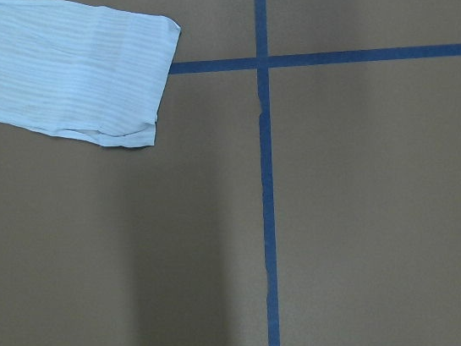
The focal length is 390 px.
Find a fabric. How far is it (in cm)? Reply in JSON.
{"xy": [57, 68], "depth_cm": 35.5}
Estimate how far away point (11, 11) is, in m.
0.36
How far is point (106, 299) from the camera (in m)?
0.35
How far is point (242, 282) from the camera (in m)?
0.34
